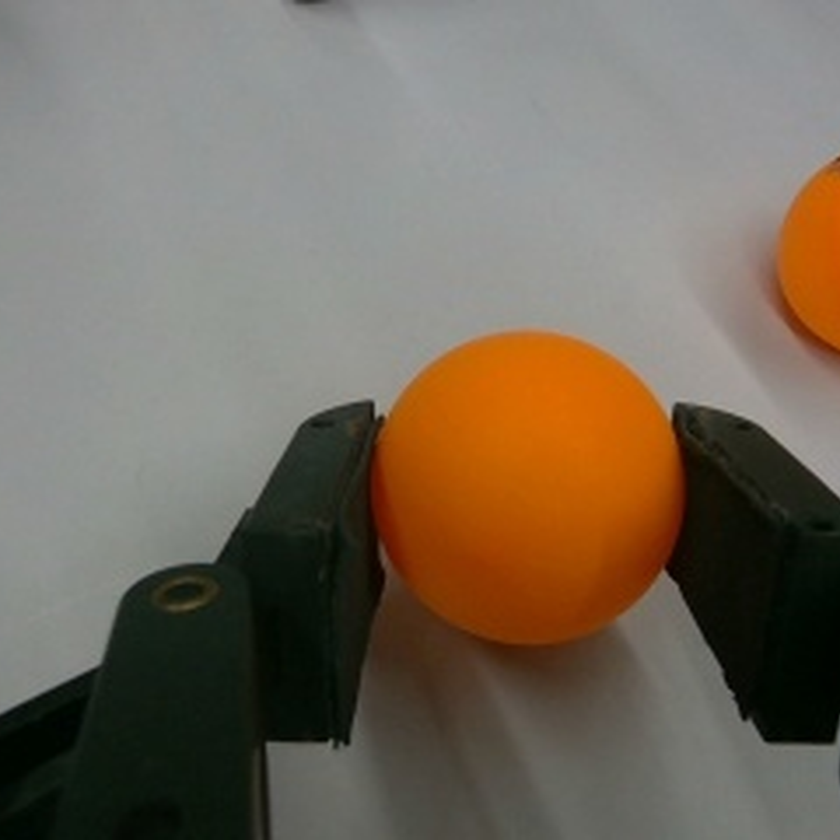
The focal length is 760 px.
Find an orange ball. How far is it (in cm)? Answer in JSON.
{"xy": [526, 481], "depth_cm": 7.1}
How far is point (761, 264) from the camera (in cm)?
16.1
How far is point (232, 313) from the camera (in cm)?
13.6
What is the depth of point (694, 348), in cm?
14.7
